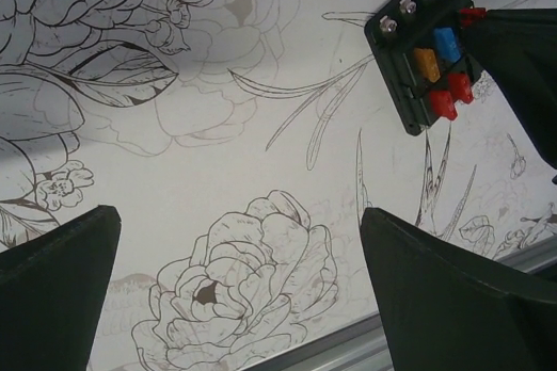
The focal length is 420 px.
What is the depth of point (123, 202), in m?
0.194
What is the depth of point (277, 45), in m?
0.201
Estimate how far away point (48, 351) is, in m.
0.096
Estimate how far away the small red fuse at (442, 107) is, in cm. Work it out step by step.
Actual size: about 1.6 cm
Endpoints: (438, 91), (446, 118)
Size in pixels = sqrt((446 - 438)^2 + (118 - 91)^2) = 28 px
Distance from the camera = focal length * actual size / size in pixels = 420 * 1.6 / 28 = 24.0 cm
